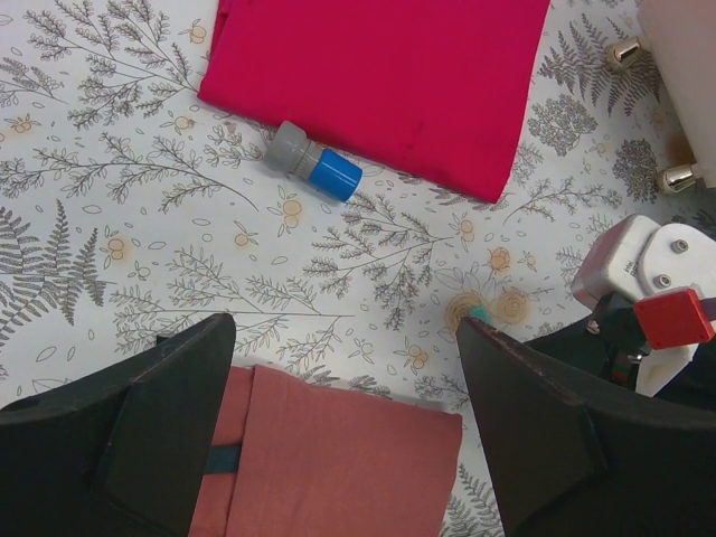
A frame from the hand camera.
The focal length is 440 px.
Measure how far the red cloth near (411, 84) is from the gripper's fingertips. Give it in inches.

10 in

